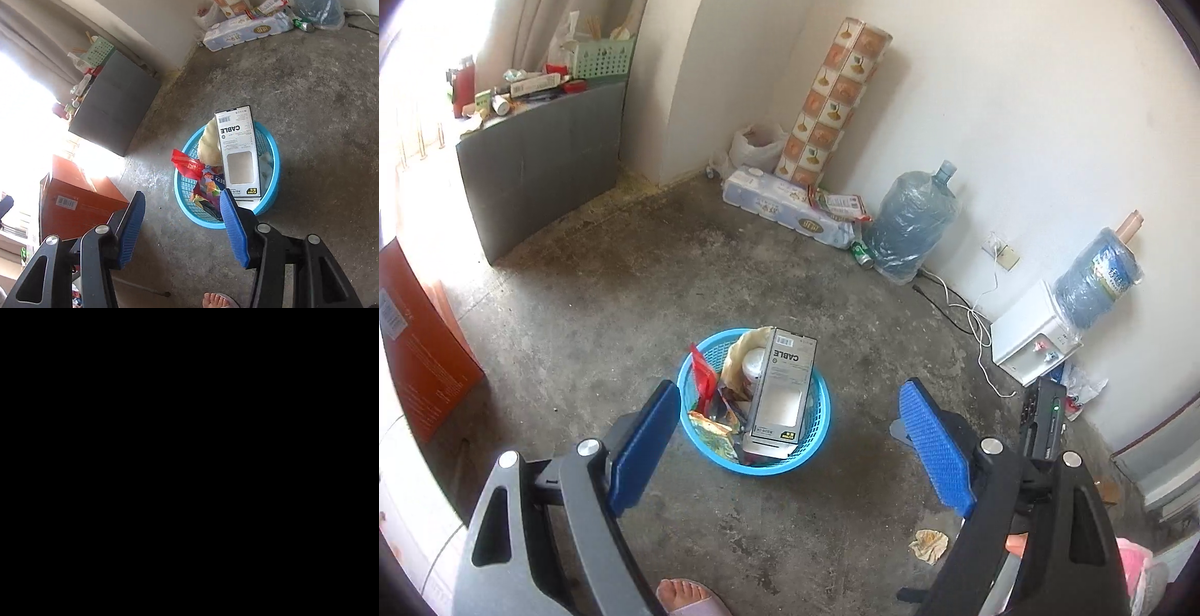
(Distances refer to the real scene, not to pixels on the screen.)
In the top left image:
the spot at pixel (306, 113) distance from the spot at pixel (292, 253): 22 inches
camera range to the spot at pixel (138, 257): 27 inches
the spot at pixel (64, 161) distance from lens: 34 inches
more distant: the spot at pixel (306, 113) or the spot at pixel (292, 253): The spot at pixel (306, 113)
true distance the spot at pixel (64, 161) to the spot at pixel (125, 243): 42 inches
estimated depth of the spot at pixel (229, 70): 31 inches
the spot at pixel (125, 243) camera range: 3 inches
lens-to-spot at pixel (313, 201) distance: 15 inches
